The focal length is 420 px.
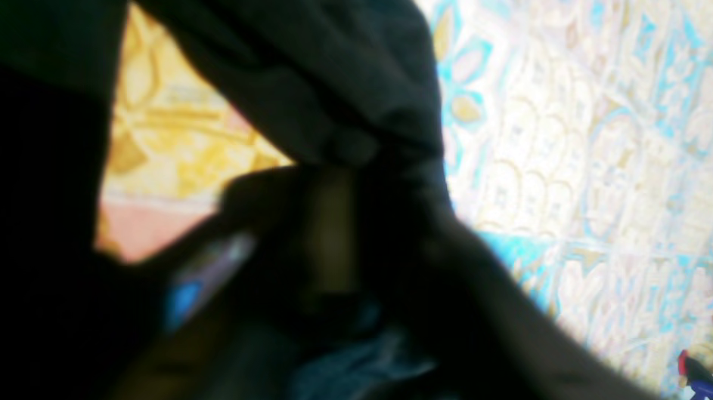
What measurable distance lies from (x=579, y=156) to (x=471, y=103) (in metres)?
0.11

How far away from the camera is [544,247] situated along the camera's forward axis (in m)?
0.23

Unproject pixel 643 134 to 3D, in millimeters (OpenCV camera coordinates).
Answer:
(207, -47, 295)

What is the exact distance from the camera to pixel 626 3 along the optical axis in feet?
0.79

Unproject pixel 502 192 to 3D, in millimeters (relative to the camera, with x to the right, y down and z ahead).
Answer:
(69, -3, 194)

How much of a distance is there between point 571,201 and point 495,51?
0.12 m

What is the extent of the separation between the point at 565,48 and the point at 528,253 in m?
0.11

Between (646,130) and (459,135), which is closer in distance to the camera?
(459,135)

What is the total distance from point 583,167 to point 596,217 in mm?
48

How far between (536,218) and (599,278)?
4.76 inches

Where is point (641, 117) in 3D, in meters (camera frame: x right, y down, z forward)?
(0.201, -0.058, 0.289)

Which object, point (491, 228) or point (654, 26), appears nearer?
point (491, 228)

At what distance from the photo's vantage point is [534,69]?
0.19m

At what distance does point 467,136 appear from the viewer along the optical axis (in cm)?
16.9

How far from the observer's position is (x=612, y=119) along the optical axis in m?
0.26

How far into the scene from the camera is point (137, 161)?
8.7 centimetres

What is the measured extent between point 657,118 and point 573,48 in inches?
6.00

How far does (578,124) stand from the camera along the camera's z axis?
230 mm

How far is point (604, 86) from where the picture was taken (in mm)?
242

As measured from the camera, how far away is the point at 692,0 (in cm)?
31.0

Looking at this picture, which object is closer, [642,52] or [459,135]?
[459,135]
